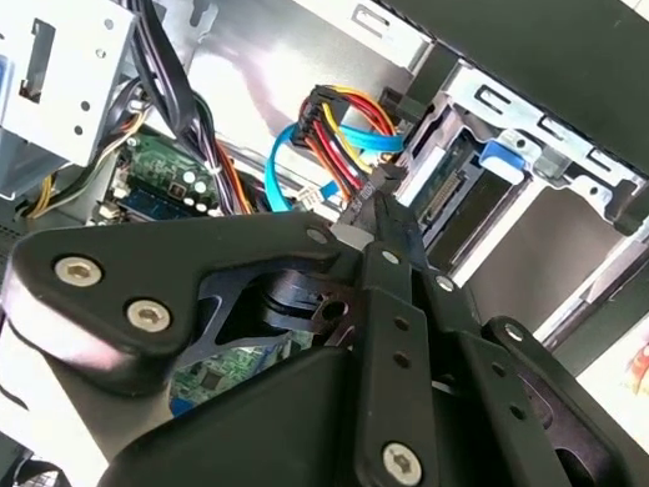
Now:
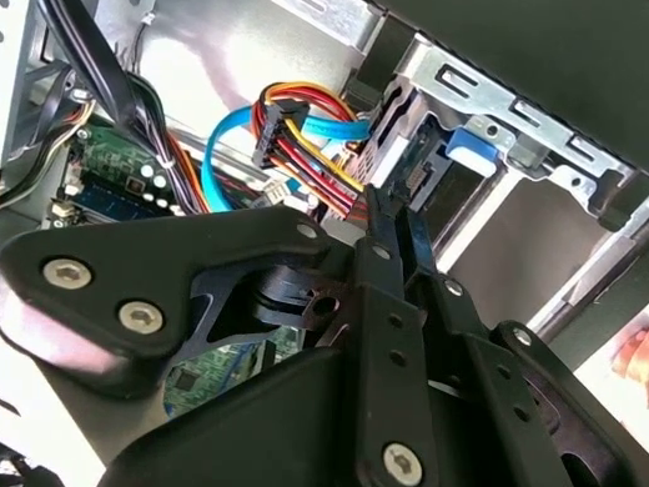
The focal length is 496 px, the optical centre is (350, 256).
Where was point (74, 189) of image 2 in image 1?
[122, 192]
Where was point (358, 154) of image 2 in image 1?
[392, 164]
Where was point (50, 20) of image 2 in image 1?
[132, 39]
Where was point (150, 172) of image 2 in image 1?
[192, 179]
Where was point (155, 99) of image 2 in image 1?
[207, 111]
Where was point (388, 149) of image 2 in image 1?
[426, 158]
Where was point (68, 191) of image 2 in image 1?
[116, 194]
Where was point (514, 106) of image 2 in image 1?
[542, 122]
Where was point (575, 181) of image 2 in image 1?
[593, 190]
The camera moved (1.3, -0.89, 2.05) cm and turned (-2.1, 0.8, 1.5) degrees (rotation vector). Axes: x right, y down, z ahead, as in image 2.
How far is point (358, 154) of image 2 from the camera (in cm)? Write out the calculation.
Same point in image 1: (392, 164)
Lens distortion: small
Corrected for the turn = (392, 164) rotated by (2.1, -0.8, -1.5) degrees = (383, 144)
Disparity in x = 383 − 358 = 25 px
Pixels from centre = 383 − 350 = 33 px
Depth = (focal length × move right − pixels from centre × move ahead) ÷ disparity = (496 × 1.3 − 33 × 2.05) ÷ 25 = (644.8 − 67.65) ÷ 25 = 577.15 ÷ 25 = 23.1 cm
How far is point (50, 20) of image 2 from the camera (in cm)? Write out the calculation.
Same point in image 1: (132, 39)
Lens distortion: small
Corrected for the turn = (132, 39) rotated by (2.1, -0.8, -1.5) degrees = (114, 22)
Disparity in x = 114 − 50 = 64 px
Pixels from centre = 114 − 350 = -236 px
Depth = (focal length × move right − pixels from centre × move ahead) ÷ disparity = (496 × 1.3 − (-236) × 2.05) ÷ 64 = (644.8 − (-483.8)) ÷ 64 = 1128.6 ÷ 64 = 17.6 cm
